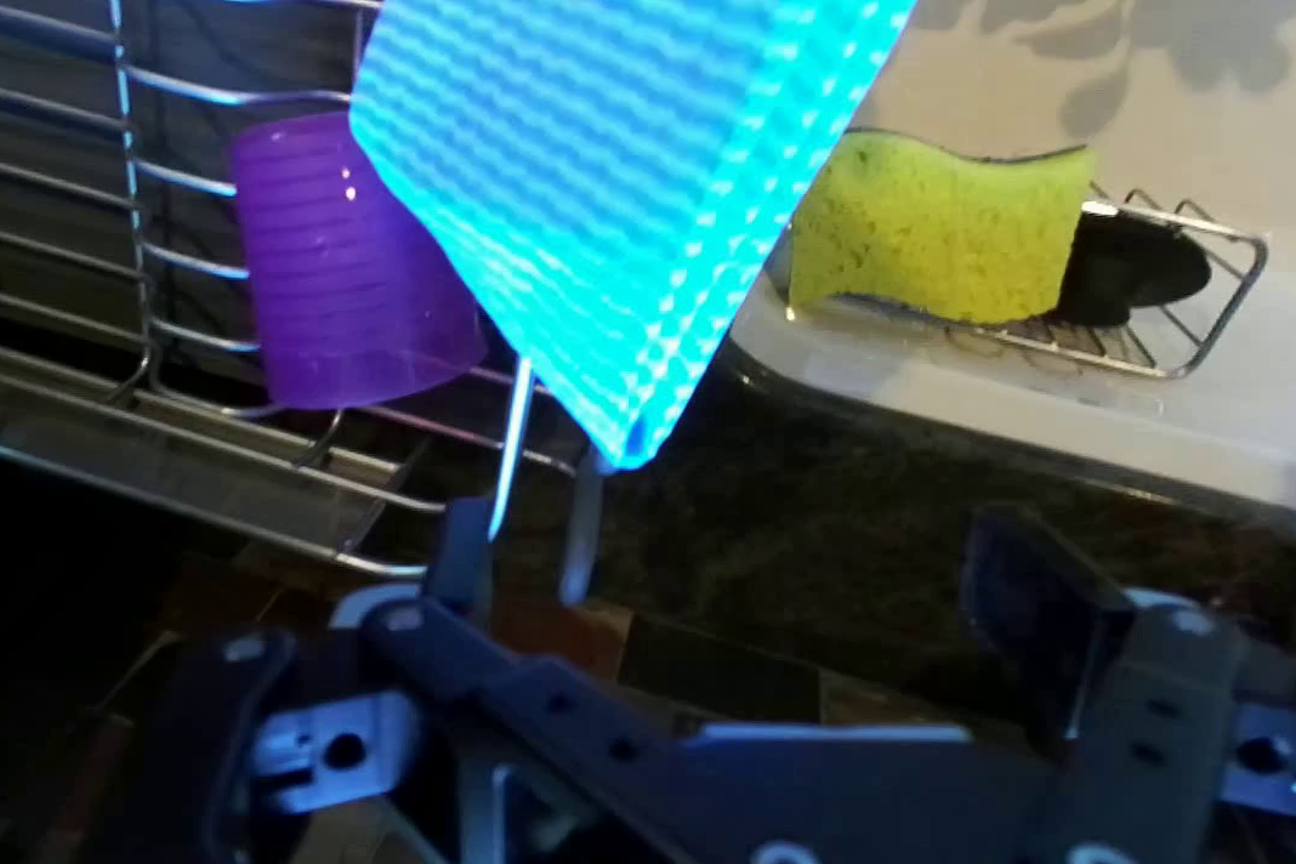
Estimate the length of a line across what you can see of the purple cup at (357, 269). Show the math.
Real span ≈ 8.8 cm
Edges: (329, 112), (382, 401)
Apparent span = √((382 − 329)² + (401 − 112)²) = 294 px
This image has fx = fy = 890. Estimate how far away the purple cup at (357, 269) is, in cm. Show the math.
Depth = focal length × real span ÷ apparent span = 890 × 8.8 ÷ 294 = 26.6 cm
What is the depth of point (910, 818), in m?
0.08
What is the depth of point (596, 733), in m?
0.09
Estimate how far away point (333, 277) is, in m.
0.27
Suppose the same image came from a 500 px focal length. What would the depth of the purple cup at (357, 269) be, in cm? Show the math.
Depth = focal length × real span ÷ apparent span = 500 × 8.8 ÷ 294 = 15.0 cm
